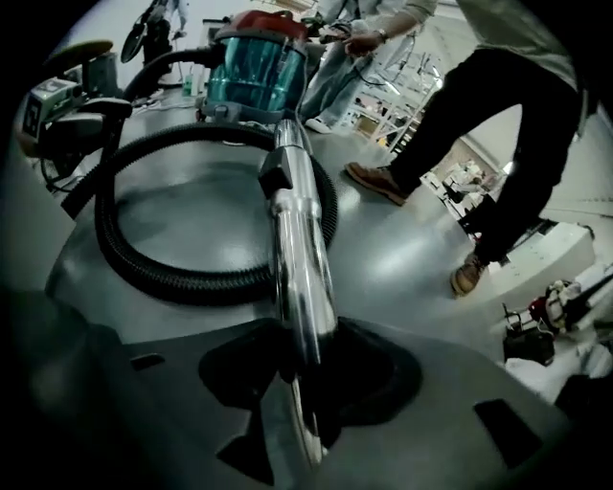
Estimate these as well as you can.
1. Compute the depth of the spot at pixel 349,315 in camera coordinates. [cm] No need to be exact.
Approximately 19 cm.
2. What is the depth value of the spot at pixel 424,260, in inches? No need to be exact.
Estimated at 13 in.
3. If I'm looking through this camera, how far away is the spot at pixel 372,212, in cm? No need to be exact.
Close to 34 cm.
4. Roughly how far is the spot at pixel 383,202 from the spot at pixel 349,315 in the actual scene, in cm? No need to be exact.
Close to 36 cm.
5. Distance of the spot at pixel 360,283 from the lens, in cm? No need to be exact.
It's about 22 cm away.
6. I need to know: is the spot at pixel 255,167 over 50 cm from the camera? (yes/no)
no
